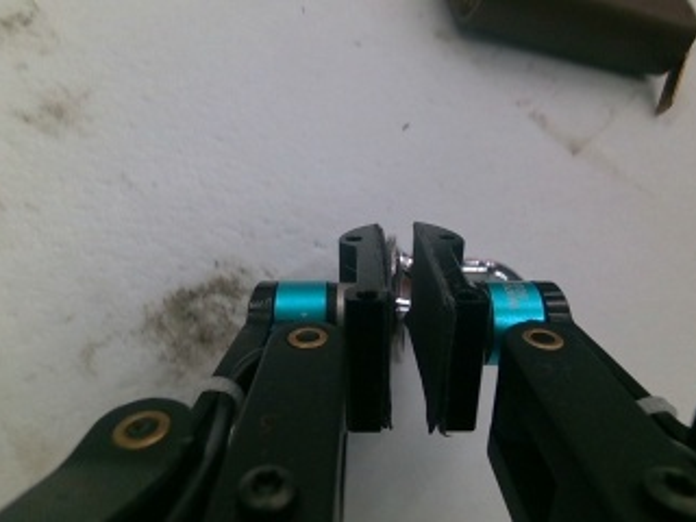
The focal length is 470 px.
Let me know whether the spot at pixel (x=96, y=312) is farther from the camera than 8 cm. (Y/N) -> Y.
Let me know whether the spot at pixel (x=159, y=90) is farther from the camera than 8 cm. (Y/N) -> Y.
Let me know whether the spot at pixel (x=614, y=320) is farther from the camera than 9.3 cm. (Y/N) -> Y.
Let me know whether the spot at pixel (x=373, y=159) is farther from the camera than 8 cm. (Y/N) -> Y.
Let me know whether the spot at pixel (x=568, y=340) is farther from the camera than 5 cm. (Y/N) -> Y.
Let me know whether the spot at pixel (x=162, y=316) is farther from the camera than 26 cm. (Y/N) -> N.
